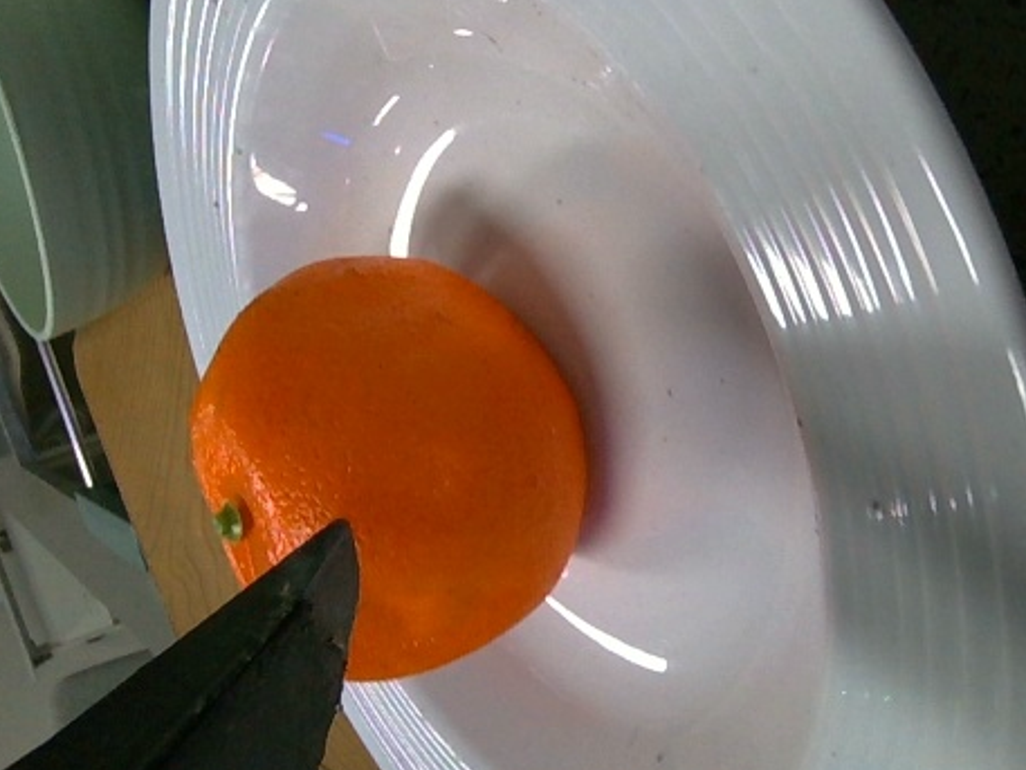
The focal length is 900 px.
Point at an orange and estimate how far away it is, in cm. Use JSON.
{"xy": [378, 398], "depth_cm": 13.8}
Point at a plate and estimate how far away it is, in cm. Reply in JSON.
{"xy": [548, 46], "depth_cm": 13.0}
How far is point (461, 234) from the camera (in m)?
0.17
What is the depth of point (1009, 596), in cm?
7.8
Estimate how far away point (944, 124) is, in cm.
7.1
